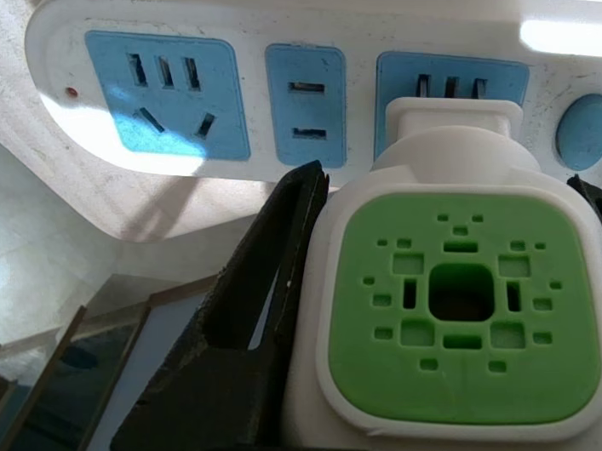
1. closer to camera: the spot at pixel (403,15) or the spot at pixel (111,410)?
spot at pixel (403,15)
2. How far back from the spot at pixel (600,314) is the spot at pixel (146,219) along the optical axis? I need it in inches. Just the number.
6.2
3. How much is the distance from the power strip seen at (362,3) to the spot at pixel (403,15)? I need it in inches. Just the number.
0.4
4. Camera-wise, the power strip seen at (362,3) or the spot at pixel (547,399), which is closer?
spot at pixel (547,399)
